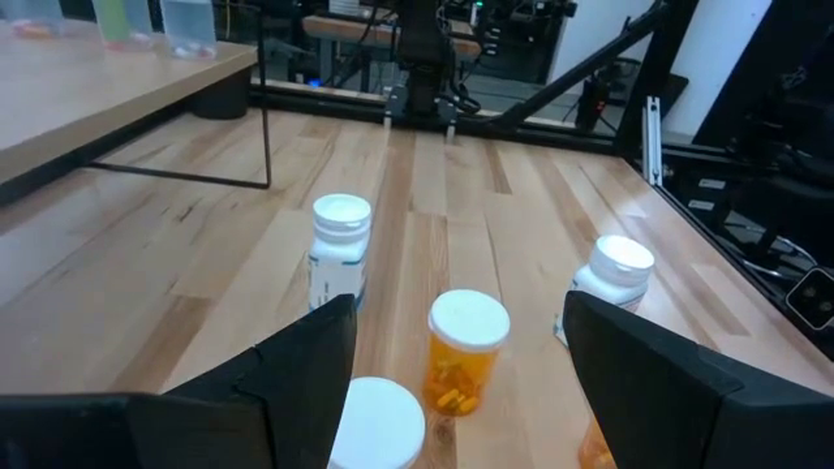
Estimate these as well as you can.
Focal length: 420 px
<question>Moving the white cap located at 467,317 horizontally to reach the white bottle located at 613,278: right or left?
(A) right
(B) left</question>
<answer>A</answer>
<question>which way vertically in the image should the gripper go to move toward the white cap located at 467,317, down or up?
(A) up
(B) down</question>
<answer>B</answer>
